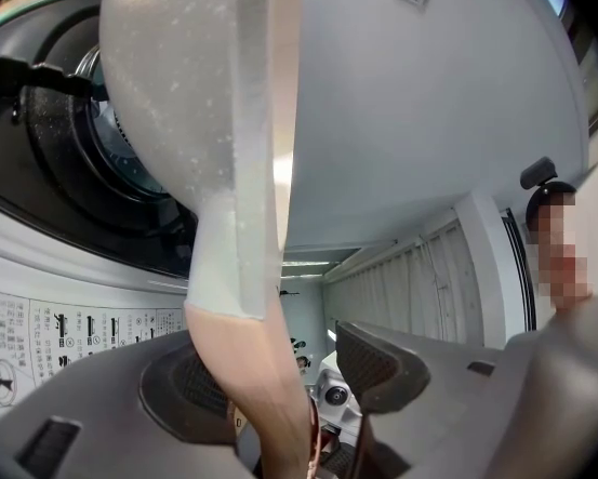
So how far away from us is the point at [327, 240] in this picture? Round it.
6 feet.
The point at [359, 111] or the point at [304, 296], farther from camera?
The point at [304, 296].
I want to know how far the point at [373, 236] is from the camera. Round it.
6 feet.
At what distance from the camera does the point at [412, 327] appear? Round it.
6 feet.
The point at [355, 103] is less than 3 feet from camera, true? Yes or no?
Yes.
What's the length of the vector from the point at [412, 327] to the point at [359, 111]? Round it.
8 feet.
need distance the point at [355, 103] to the point at [373, 236]
Round it.
5 feet.
